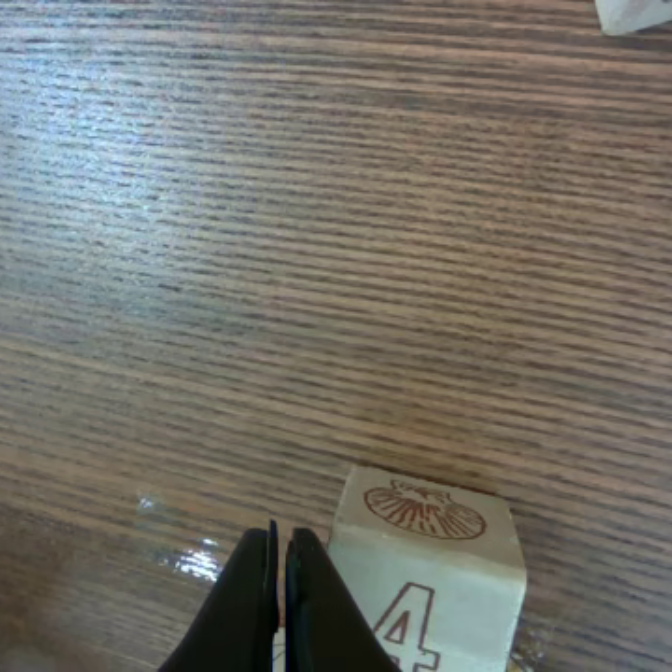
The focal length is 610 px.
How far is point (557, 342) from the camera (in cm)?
11.1
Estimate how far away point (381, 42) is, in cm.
11.0
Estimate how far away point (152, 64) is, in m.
0.12
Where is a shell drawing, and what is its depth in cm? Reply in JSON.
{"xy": [420, 510], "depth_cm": 10.7}
